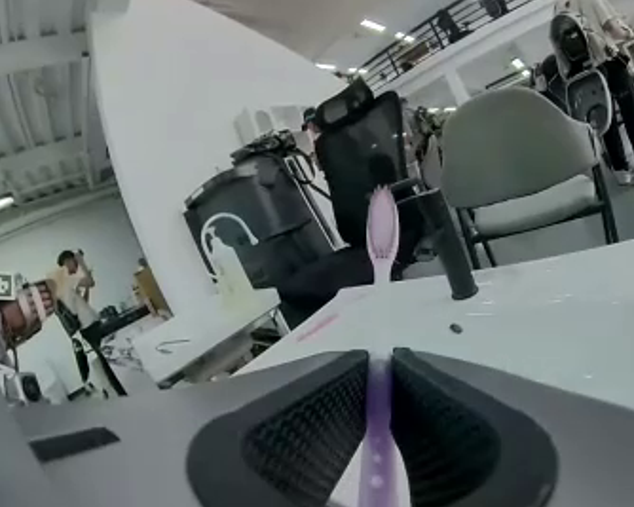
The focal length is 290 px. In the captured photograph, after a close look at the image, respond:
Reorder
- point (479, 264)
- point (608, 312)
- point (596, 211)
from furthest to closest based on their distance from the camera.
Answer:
point (479, 264)
point (596, 211)
point (608, 312)

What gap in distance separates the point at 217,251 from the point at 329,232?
676 millimetres

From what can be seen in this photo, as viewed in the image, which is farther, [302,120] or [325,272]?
[302,120]

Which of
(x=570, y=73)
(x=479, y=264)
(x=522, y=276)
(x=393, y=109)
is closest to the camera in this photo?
(x=522, y=276)

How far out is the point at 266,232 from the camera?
52.80 inches

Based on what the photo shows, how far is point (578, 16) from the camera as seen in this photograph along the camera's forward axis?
2.942 ft

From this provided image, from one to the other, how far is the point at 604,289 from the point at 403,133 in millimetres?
912

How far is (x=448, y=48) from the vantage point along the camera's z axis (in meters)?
4.122

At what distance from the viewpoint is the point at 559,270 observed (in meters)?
0.316

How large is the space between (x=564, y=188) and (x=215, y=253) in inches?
46.50

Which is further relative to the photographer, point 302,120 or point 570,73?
point 302,120

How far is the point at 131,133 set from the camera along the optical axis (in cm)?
150.6

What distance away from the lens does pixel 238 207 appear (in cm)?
134.5

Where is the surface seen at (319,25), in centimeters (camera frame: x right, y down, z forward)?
(-15.5, -494.8, 516.8)

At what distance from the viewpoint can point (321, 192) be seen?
5.099 ft

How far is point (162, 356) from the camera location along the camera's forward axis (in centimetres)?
90.4

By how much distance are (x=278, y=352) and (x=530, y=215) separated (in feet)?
2.482

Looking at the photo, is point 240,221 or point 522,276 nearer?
point 522,276

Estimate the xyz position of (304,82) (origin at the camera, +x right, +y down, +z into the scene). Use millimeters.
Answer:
(-220, -2043, 3126)

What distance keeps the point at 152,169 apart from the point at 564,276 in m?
1.873

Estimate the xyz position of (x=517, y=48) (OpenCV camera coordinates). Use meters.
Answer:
(3.484, -3.653, 3.497)

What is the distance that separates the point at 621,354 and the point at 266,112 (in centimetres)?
296.2

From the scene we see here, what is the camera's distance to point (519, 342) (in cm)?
26.3
